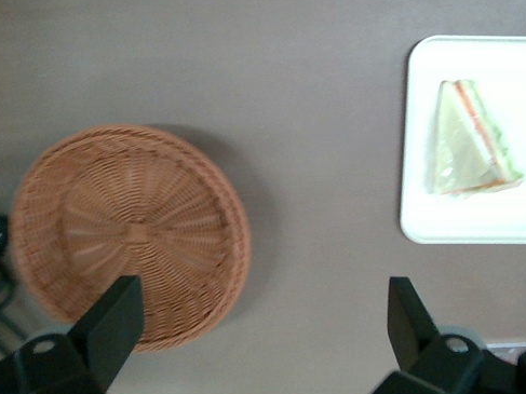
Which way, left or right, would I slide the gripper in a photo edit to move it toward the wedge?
right

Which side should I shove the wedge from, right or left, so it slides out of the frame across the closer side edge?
left

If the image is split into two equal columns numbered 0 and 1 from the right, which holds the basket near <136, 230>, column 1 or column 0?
column 1

